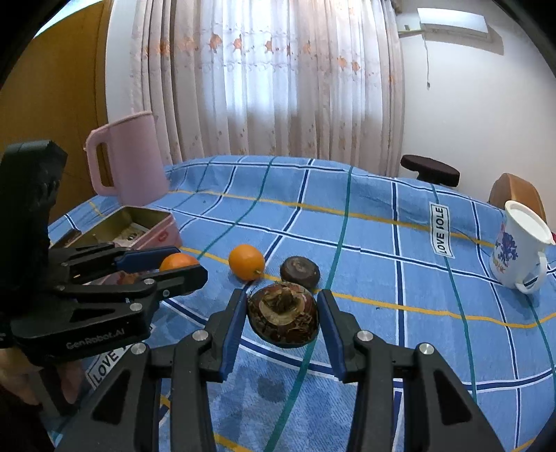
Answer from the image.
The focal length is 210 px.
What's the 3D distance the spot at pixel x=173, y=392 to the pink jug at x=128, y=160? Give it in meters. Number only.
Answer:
0.484
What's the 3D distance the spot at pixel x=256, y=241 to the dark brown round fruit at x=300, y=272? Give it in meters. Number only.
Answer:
0.098
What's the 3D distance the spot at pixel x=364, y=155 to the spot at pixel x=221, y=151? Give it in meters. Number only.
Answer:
1.346
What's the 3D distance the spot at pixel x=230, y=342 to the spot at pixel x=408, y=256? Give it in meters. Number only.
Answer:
0.241
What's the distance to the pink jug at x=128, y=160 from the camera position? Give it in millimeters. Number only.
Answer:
357
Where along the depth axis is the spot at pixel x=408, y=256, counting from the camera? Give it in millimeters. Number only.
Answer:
235
